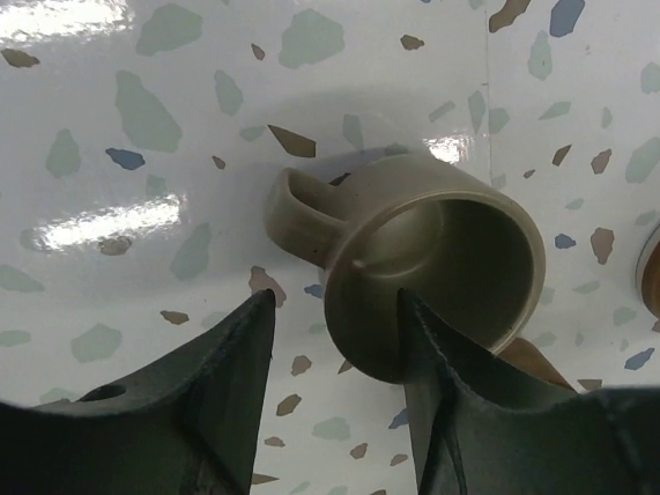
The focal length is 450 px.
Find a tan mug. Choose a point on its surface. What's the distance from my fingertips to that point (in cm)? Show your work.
Where the fingertips would meet: pixel (337, 295), depth ≈ 14.8 cm
Tan mug: pixel (430, 258), depth ≈ 17.4 cm
Ahead = object depth - fingertip depth = 17.4 - 14.8 = 2.6 cm
Right of the fingertips ≈ 3.4 cm
Down from the fingertips ≈ -1.0 cm
Total distance = √(ahead² + right² + down²) = √(2.6² + 3.4² + (-1.0)²) = 4.4 cm
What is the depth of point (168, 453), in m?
0.063
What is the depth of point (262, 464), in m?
0.213
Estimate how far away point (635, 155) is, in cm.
19.0
